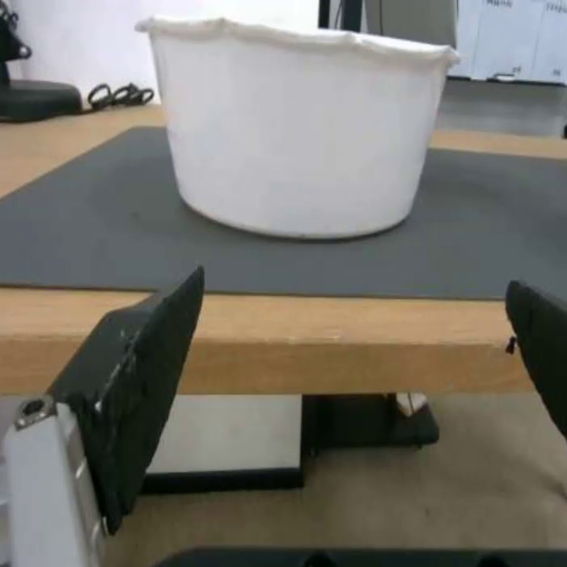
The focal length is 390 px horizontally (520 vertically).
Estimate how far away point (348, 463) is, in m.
1.182
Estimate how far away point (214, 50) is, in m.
0.221
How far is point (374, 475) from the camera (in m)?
1.154
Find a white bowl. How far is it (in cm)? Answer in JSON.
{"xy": [300, 130], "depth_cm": 23.7}
